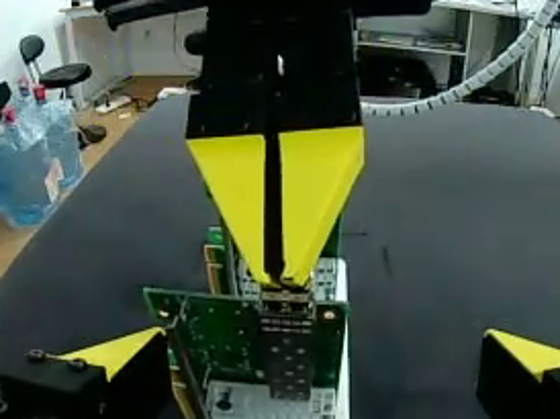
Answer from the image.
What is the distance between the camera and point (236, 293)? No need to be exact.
around 23 cm
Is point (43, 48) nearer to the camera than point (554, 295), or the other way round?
point (554, 295)
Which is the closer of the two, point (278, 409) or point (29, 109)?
point (278, 409)
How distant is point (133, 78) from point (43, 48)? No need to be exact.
around 115 cm
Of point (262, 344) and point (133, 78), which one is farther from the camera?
point (133, 78)
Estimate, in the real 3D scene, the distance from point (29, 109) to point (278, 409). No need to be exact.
around 194 cm
